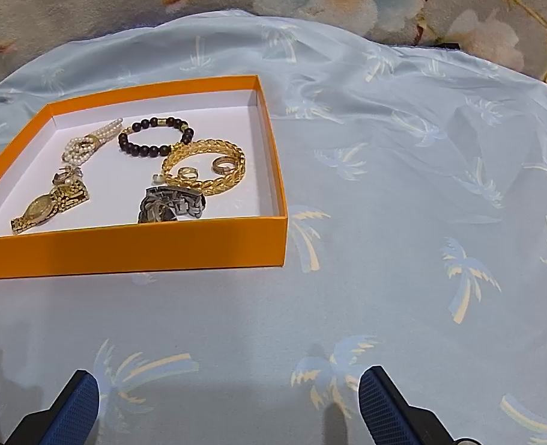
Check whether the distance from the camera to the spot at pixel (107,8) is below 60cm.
Yes
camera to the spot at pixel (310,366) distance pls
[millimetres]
142mm
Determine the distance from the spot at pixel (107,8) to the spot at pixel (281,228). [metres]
0.403m
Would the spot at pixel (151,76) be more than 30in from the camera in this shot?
No
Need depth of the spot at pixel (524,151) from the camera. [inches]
10.6in
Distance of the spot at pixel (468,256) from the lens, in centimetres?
19.4cm
